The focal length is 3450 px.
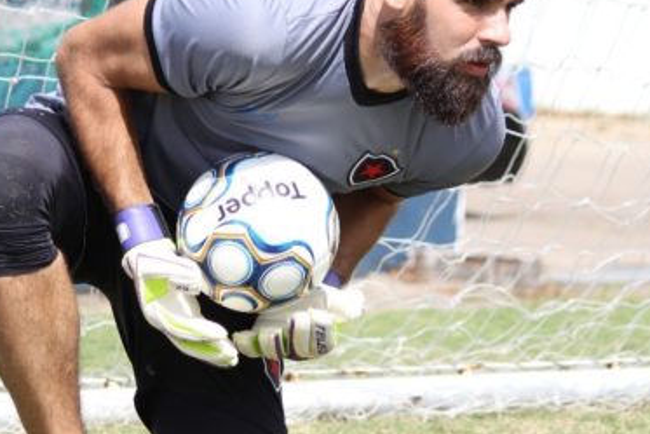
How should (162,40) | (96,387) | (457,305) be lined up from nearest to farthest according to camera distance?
(162,40) → (96,387) → (457,305)

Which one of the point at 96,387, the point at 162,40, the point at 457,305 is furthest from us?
the point at 457,305

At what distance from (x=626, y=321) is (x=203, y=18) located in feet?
26.9

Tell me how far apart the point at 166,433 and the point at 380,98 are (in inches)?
36.7

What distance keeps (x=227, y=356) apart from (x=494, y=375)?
4.15 meters

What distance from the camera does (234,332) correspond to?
751 centimetres

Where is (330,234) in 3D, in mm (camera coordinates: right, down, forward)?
(11, 35, 6988)

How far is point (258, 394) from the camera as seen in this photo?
7707 millimetres

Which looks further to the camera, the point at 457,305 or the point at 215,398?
the point at 457,305

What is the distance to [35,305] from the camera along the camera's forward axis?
6.83 metres

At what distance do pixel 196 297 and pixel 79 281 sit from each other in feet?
2.69

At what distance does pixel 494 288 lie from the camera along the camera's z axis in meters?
13.6

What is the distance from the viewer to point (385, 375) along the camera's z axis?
1105cm

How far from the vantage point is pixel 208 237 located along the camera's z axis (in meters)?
6.79

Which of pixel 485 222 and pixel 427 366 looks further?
pixel 485 222

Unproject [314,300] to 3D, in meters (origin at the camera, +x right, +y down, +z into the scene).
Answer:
(-0.02, 0.17, 7.19)

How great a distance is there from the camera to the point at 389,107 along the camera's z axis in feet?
23.6

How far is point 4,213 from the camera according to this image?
6770mm

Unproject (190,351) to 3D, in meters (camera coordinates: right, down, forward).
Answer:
(-0.26, 0.26, 6.80)

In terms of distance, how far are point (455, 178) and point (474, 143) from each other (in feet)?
0.53

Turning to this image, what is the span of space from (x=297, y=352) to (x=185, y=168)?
53 cm

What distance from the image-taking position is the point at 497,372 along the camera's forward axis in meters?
11.1
